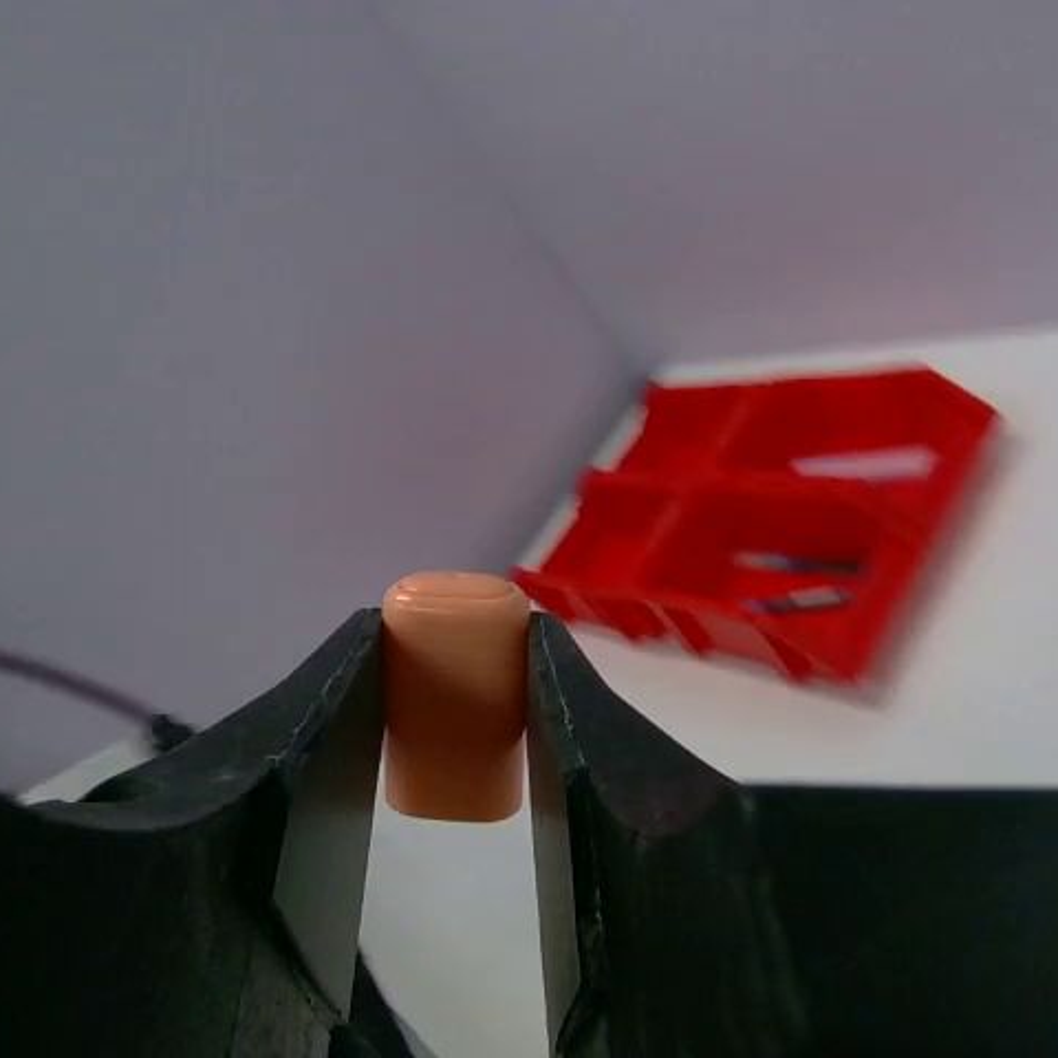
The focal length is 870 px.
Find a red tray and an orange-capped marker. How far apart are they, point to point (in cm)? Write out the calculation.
Red tray: at (761, 494), depth ≈ 63.8 cm
Orange-capped marker: at (457, 627), depth ≈ 13.5 cm
Difference in the image plane ≈ 20.9 cm
Depth difference = 63.8 − 13.5 = 50.3 cm
Straight-line distance = √(difference in the image plane² + depth difference²) = √(20.9² + 50.3²) = 54.5 cm
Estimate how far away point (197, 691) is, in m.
0.783
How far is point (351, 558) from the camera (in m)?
0.861
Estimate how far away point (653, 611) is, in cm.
64.7
